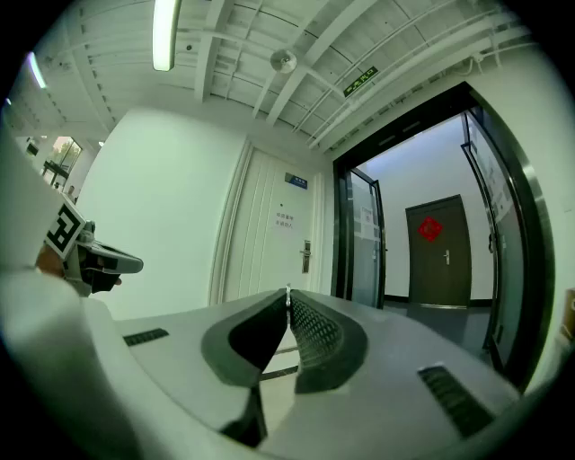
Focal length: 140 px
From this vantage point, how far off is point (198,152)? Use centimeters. roughly 99.3 centimeters
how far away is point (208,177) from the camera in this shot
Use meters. roughly 1.019 meters
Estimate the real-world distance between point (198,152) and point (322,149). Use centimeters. roughly 159.3 centimeters
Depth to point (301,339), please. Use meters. roughly 0.086 meters
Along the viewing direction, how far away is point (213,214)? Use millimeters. roughly 998 millimeters
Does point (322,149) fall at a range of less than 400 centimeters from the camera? yep
